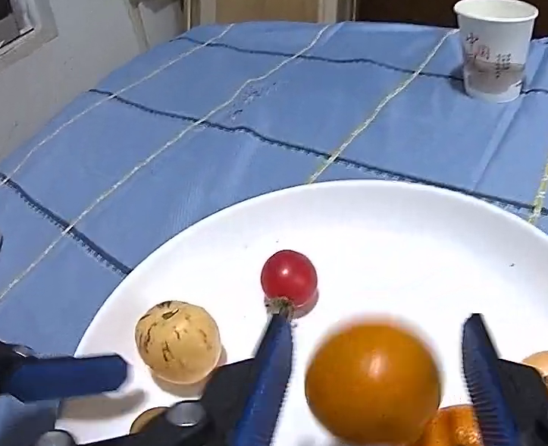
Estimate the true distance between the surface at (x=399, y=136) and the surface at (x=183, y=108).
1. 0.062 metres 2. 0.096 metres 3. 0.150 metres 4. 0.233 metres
4
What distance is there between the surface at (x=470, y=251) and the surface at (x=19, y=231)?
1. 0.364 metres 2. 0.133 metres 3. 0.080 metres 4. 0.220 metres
1
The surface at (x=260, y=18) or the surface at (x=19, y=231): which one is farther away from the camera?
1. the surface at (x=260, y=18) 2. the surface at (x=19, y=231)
1
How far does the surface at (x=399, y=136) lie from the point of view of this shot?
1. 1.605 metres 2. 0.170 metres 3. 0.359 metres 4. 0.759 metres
3
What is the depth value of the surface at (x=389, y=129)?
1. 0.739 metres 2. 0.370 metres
2
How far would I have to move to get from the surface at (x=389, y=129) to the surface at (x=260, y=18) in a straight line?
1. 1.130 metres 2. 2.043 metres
1
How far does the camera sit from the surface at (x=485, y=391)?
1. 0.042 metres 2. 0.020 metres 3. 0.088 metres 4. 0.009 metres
3
